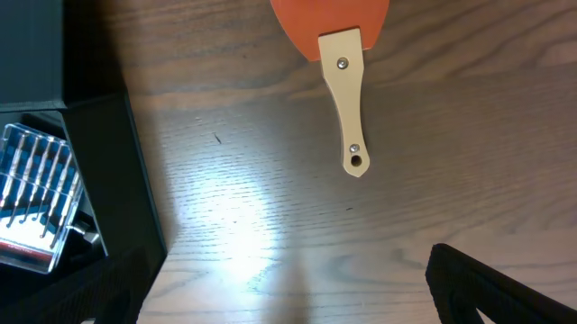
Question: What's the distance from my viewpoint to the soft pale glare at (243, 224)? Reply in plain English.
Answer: 30.9 centimetres.

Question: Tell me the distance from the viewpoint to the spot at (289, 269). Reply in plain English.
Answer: It's about 33.1 centimetres away.

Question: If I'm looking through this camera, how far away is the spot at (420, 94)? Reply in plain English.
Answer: Looks like 26.4 centimetres.

